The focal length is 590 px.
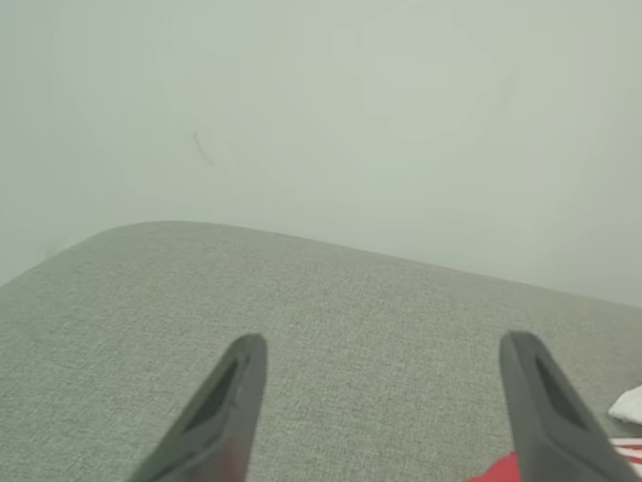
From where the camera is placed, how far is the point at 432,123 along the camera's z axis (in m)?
0.60

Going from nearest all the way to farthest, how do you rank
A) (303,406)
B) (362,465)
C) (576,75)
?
1. (362,465)
2. (303,406)
3. (576,75)

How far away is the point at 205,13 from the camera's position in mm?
629

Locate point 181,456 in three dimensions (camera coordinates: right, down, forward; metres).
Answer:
(-0.019, 0.028, 0.075)

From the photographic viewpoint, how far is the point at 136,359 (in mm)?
317

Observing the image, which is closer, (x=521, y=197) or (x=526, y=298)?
(x=526, y=298)

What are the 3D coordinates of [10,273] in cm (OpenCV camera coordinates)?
(-40.1, 4.4, 78.4)

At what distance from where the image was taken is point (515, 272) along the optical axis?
625 millimetres

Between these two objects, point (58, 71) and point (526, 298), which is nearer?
point (526, 298)

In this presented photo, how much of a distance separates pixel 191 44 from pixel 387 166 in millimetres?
236

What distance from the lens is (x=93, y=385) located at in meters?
0.29

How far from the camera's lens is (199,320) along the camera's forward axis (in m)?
0.36

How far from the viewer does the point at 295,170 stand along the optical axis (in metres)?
0.65

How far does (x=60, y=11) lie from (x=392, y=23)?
350 millimetres

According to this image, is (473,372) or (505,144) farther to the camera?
(505,144)

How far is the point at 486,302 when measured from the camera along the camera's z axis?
0.41 meters

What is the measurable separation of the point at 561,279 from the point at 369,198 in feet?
0.75

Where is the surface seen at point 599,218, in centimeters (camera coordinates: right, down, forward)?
(29.0, -2.5, 58.8)

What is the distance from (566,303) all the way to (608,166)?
215 millimetres

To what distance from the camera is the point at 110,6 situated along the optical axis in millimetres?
652

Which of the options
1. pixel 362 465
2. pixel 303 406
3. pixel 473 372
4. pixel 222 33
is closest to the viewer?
pixel 362 465

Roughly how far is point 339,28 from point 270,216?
0.683 feet

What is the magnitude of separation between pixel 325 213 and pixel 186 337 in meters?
0.34
